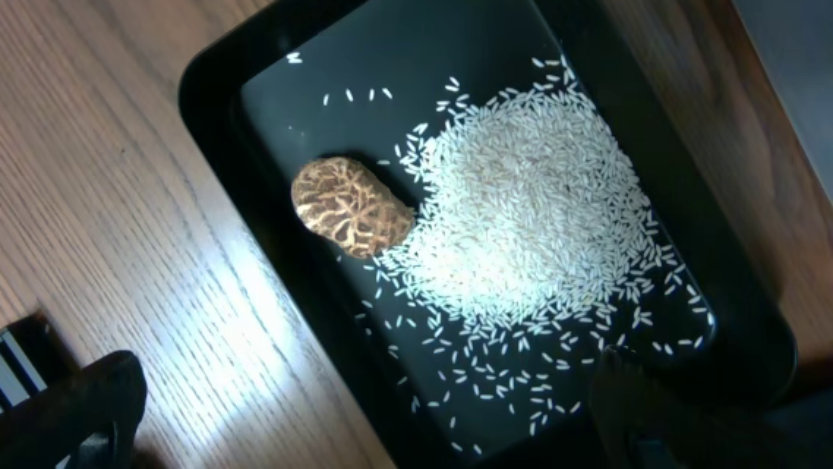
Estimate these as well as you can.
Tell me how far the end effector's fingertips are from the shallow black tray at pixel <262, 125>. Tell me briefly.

approx 19.1 centimetres

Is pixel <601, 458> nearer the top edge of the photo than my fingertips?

no

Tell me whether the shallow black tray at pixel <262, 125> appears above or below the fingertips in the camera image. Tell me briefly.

The shallow black tray at pixel <262, 125> appears above the fingertips in the camera image.

